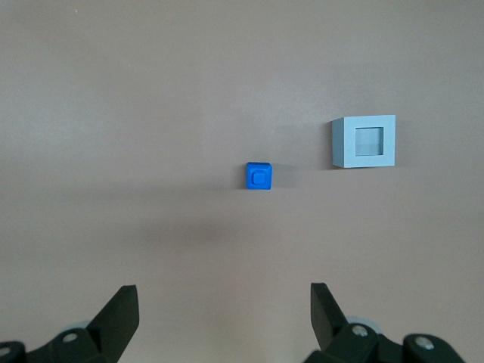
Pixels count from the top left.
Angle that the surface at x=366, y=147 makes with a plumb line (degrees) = 87
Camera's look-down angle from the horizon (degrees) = 82
